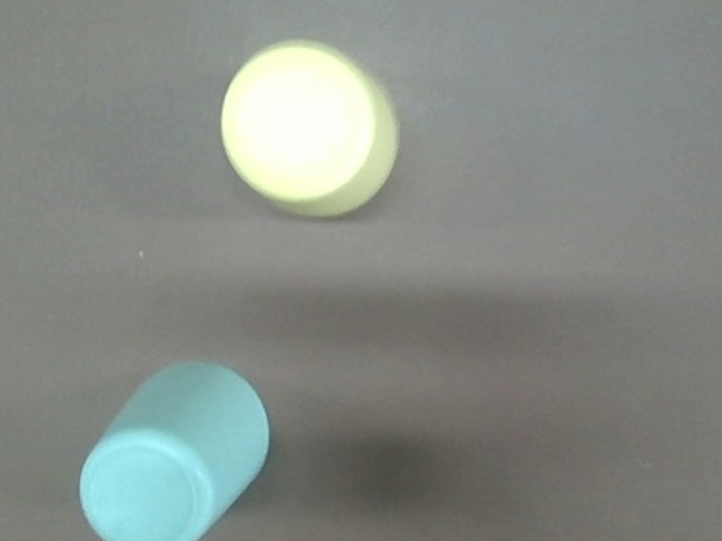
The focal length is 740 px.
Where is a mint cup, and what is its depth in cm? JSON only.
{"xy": [176, 454], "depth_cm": 29.5}
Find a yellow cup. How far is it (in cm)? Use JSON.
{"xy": [307, 130], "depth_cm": 26.9}
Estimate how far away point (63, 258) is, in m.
0.365
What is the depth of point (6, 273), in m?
0.367
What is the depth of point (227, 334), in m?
0.369
